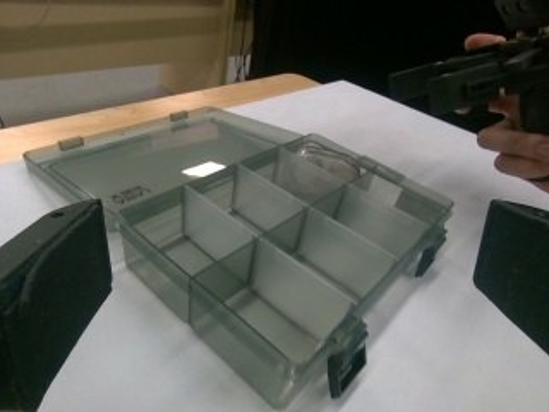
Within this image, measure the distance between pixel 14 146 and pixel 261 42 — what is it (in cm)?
127.0

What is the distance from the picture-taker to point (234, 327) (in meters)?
0.160

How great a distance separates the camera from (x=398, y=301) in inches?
9.68

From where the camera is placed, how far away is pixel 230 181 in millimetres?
269

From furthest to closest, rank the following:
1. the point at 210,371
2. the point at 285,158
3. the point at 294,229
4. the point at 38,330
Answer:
the point at 285,158 → the point at 294,229 → the point at 210,371 → the point at 38,330

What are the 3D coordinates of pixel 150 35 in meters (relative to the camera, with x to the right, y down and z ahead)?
(-0.520, -0.712, 1.517)

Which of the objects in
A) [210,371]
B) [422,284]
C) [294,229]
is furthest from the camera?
[422,284]

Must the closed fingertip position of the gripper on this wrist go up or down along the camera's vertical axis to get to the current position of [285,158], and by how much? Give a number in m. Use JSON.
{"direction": "up", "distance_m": 0.039}

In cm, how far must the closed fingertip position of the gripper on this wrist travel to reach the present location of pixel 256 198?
15.4

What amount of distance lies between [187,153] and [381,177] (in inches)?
6.60

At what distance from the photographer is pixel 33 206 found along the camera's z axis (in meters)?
0.253

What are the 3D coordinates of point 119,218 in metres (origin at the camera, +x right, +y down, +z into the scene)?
(-0.086, 0.007, 0.200)

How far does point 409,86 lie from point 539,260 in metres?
0.290

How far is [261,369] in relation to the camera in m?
0.161

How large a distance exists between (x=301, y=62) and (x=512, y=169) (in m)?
1.165

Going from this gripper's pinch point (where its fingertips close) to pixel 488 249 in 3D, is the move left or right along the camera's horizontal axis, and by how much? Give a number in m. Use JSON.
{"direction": "right", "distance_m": 0.050}

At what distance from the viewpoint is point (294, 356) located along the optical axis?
19.8 cm

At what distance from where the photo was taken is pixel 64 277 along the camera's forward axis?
0.228 ft

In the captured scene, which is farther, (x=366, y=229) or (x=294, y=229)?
(x=366, y=229)

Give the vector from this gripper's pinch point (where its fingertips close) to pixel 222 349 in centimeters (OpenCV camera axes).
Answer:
(-2.9, 6.9, 7.1)

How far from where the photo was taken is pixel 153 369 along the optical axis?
179 millimetres

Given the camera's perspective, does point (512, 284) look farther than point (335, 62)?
No

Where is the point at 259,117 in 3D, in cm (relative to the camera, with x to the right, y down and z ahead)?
(-1.8, -10.5, 44.4)

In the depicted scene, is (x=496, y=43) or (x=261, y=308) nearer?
(x=261, y=308)

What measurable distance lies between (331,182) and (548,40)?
0.169 metres

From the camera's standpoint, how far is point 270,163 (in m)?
0.297

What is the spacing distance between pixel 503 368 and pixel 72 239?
0.242m
